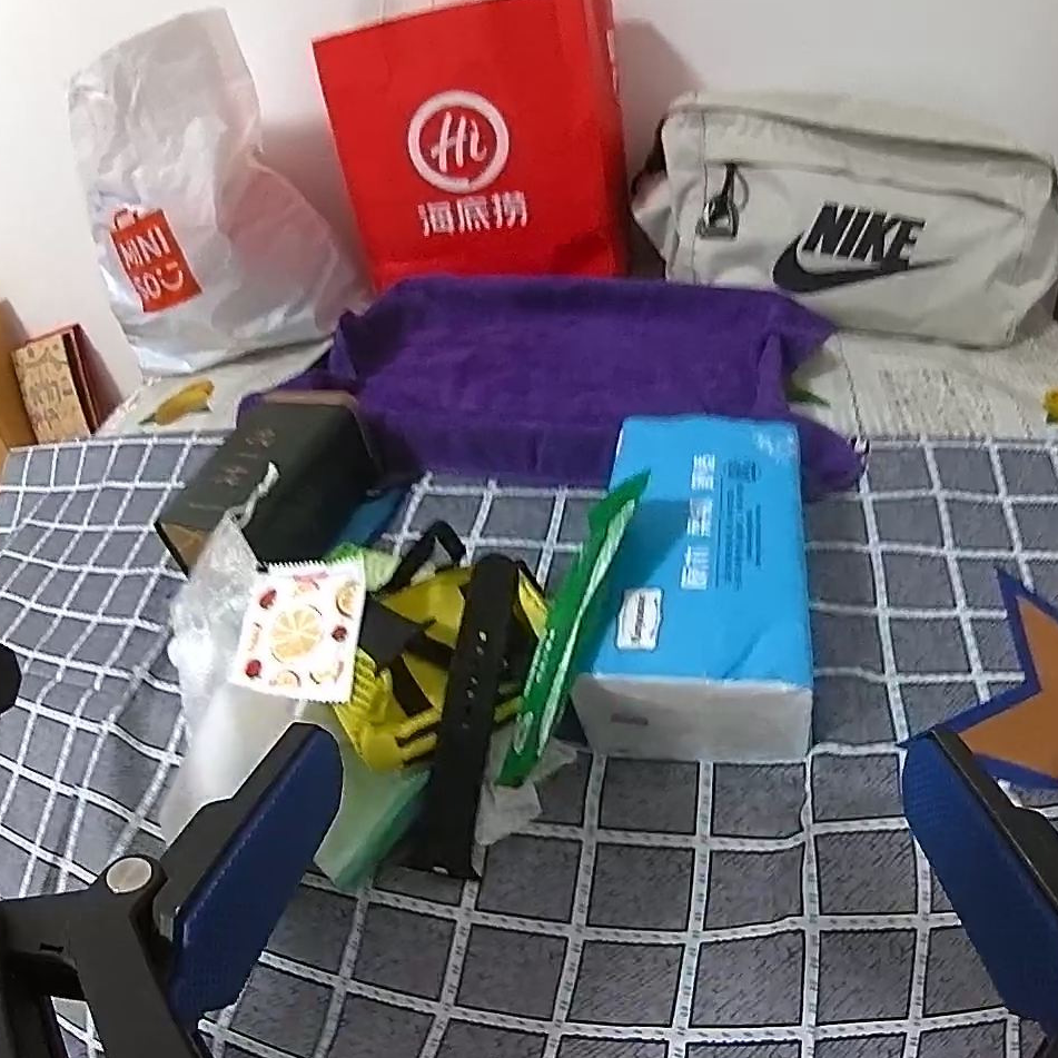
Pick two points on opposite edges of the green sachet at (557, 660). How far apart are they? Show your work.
Real size ≈ 12.5 cm
Edges: (513, 785), (620, 484)
Size in the image = √((620 - 513)² + (785 - 484)²) = 319 px
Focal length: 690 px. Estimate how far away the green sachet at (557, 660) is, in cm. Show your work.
Depth = focal length × real size / size in the image = 690 × 12.5 / 319 = 27.0 cm
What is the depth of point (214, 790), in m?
0.217
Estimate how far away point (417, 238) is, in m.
0.540
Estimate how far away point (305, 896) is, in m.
0.230
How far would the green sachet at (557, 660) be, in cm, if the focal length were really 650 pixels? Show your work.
Depth = focal length × real size / size in the image = 650 × 12.5 / 319 = 25.5 cm
